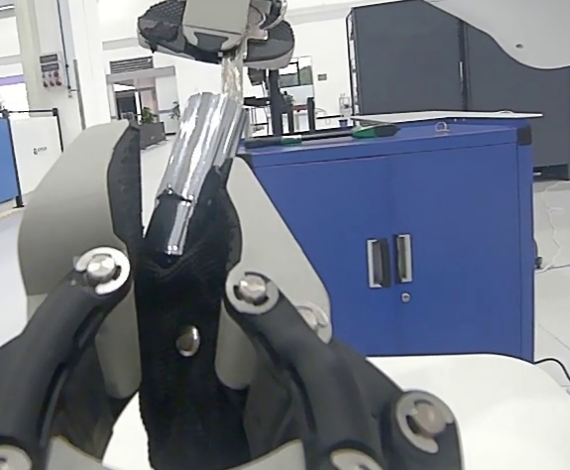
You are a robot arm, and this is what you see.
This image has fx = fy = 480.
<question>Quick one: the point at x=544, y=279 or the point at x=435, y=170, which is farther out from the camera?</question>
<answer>The point at x=544, y=279.</answer>
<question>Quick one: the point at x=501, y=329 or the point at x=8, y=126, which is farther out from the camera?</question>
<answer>The point at x=8, y=126.</answer>
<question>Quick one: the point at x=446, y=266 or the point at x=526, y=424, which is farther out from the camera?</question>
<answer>The point at x=446, y=266.</answer>
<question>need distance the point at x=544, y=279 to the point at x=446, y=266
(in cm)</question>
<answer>153.8 cm.</answer>
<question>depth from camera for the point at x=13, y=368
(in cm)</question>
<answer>7.5 cm.</answer>
